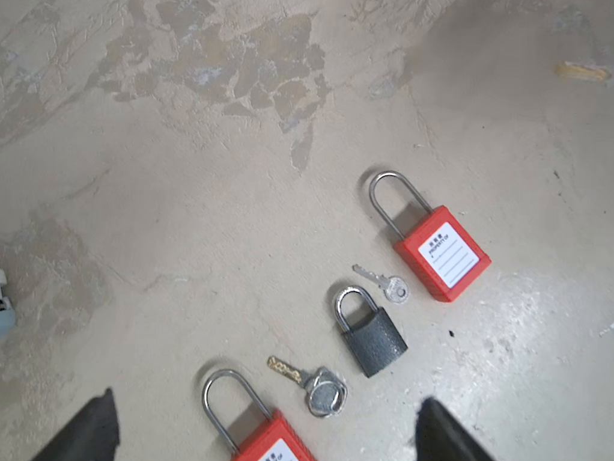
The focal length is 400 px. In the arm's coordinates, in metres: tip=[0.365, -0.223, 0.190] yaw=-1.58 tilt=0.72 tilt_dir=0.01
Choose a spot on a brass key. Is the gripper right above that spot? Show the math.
Brass key: pixel (580, 71)
Where the gripper would land: (264, 349)
Gap right in the picture ≈ 0.234 m
Gap up in the picture ≈ 0.181 m
Picture right, in the arm's axes = (cos(yaw), sin(yaw)) = (cos(-1.58), sin(-1.58)) = (-0.009, -1.000)
Picture up, in the arm's axes = (-sin(yaw), cos(yaw)) = (1.000, -0.009)
Move = gap right × picture right + gap up × picture up = 0.234 × (-0.009, -1.000) + 0.181 × (1.000, -0.009) = (0.179, -0.236) m
New position = tip + move = (0.365, -0.223) + (0.179, -0.236) = (0.544, -0.459) m
Length of the move = √(0.179² + (-0.236)²) = 0.296 m
Lined up (within 0.02 m)? 0.296 ≥ 0.02, so no
